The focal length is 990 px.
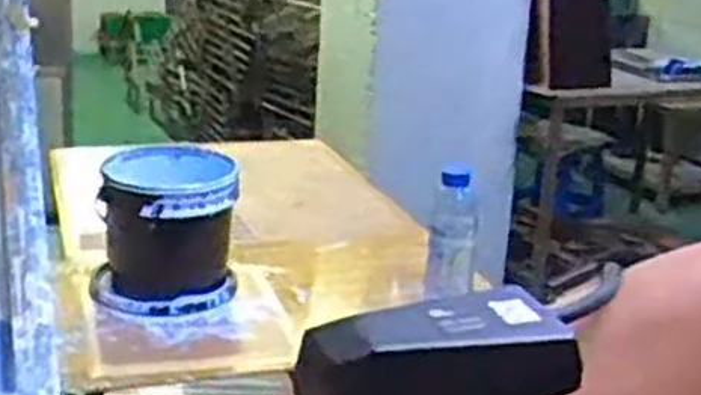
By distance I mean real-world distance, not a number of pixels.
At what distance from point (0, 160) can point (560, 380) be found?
1.02 meters

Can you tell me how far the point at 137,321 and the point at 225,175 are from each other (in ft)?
0.79

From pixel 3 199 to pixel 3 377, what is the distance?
0.22 m

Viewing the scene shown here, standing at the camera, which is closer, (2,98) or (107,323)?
(2,98)

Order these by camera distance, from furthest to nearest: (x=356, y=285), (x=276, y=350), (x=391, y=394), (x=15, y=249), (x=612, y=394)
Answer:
(x=356, y=285) > (x=276, y=350) > (x=15, y=249) > (x=612, y=394) > (x=391, y=394)

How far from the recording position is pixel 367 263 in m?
1.62

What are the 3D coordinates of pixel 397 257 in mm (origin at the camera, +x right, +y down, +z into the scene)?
(75, 97, 1630)

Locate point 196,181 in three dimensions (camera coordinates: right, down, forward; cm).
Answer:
(-22.2, -2.3, 141.1)

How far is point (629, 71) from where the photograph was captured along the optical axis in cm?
284.0

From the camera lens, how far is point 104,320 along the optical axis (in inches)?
53.01

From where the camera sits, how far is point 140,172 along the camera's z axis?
1410mm

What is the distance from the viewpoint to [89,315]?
4.463 ft

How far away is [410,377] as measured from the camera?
248mm

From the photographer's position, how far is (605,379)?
0.29 m

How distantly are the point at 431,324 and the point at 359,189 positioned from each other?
171.5 centimetres

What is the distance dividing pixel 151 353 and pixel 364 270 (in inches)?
18.02

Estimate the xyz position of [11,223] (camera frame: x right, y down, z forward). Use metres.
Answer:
(-0.390, 0.031, 1.109)

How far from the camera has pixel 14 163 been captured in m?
1.15

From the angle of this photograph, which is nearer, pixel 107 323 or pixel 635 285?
pixel 635 285

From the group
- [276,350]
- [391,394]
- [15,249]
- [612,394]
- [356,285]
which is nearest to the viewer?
[391,394]

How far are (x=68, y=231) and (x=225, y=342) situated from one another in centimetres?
55.4

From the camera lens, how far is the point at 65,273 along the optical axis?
1.52 metres
